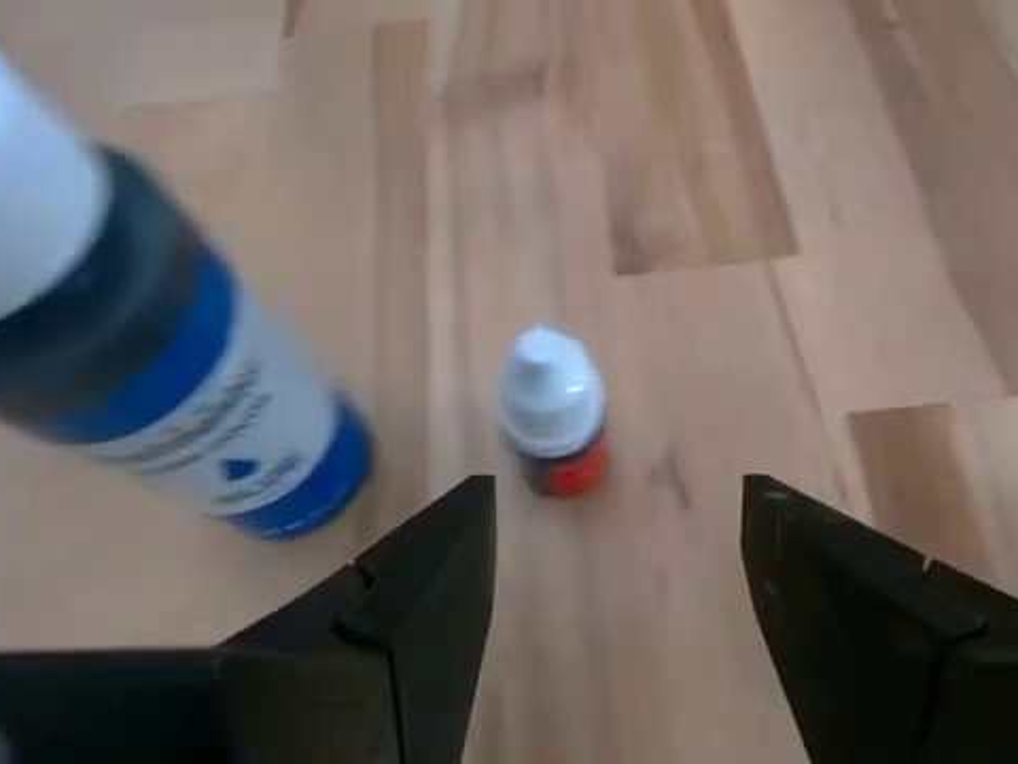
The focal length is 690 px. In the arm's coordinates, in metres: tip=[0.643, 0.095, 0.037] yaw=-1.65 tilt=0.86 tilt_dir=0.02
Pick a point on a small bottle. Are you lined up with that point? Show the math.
Small bottle: at (552, 380)
Where the gripper would land if lowered straight down: (633, 549)
Error right in the picture ≈ -0.010 m
Error up in the picture ≈ 0.015 m
Picture right, in the arm's axes = (cos(yaw), sin(yaw)) = (cos(-1.65), sin(-1.65)) = (-0.079, -0.997)
Picture up, in the arm's axes = (-sin(yaw), cos(yaw)) = (0.997, -0.079)
Move = error right × picture right + error up × picture up = -0.010 × (-0.079, -0.997) + 0.015 × (0.997, -0.079) = (0.016, 0.009) m
New position = tip + move = (0.643, 0.095) + (0.016, 0.009) = (0.659, 0.104) m
Length of the move = √(0.016² + 0.009²) = 0.018 m
Lined up (within 0.02 m)? 0.018 < 0.02, so yes
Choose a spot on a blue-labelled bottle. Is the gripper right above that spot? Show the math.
Blue-labelled bottle: at (66, 310)
Where the gripper would land if lowered straight down: (633, 549)
Error right in the picture ≈ -0.057 m
Error up in the picture ≈ 0.005 m
Picture right, in the arm's axes = (cos(yaw), sin(yaw)) = (cos(-1.65), sin(-1.65)) = (-0.079, -0.997)
Picture up, in the arm's axes = (-sin(yaw), cos(yaw)) = (0.997, -0.079)
Move = error right × picture right + error up × picture up = -0.057 × (-0.079, -0.997) + 0.005 × (0.997, -0.079) = (0.009, 0.056) m
New position = tip + move = (0.643, 0.095) + (0.009, 0.056) = (0.652, 0.151) m
Length of the move = √(0.009² + 0.056²) = 0.057 m
Lined up (within 0.02 m)? 0.057 ≥ 0.02, so no
